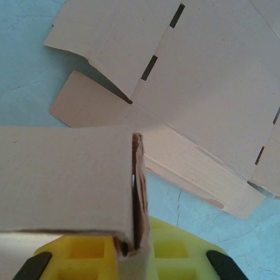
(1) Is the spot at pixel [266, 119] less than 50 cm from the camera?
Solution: Yes
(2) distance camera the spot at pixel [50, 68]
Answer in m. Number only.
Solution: 0.150
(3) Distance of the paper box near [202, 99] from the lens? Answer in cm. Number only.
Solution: 19.0
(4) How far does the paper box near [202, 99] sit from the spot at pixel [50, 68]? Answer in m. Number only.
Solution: 0.119
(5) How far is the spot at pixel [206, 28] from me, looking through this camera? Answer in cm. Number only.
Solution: 18.4
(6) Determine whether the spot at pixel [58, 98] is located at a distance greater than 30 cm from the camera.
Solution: No
